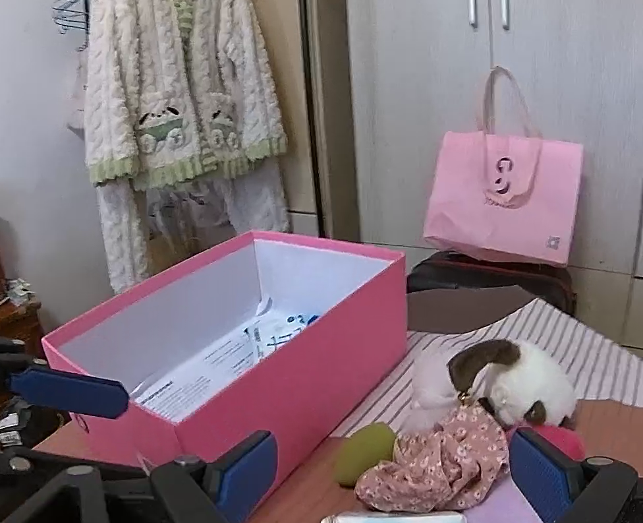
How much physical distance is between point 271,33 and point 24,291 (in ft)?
3.333

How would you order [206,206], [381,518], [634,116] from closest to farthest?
[381,518] < [634,116] < [206,206]

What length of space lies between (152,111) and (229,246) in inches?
29.01

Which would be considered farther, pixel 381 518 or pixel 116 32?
pixel 116 32

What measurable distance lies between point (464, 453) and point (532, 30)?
95.5 cm

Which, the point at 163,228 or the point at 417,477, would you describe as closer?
the point at 417,477

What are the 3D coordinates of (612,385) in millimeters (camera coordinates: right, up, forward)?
(279, -114, 403)

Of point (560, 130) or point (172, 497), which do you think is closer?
point (172, 497)

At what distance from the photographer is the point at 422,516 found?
0.841 feet

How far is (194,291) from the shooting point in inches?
20.35

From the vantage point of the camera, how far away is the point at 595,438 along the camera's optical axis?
13.45 inches

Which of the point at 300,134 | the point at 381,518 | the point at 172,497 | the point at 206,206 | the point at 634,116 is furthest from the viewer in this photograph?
the point at 206,206

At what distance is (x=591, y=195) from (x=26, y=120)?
1.682 m

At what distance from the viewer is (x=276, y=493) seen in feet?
1.111

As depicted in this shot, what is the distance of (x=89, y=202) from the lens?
5.438 feet

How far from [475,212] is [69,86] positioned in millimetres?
1415

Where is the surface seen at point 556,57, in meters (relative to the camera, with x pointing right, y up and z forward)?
(0.477, 0.451, 0.898)

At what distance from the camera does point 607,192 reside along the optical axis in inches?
36.76

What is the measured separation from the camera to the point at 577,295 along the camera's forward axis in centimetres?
104.2

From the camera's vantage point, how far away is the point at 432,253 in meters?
1.202

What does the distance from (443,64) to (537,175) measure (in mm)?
341

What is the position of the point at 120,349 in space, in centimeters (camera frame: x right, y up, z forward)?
(-19.6, -7.8, 44.3)

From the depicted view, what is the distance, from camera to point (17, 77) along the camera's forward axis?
1.333 meters
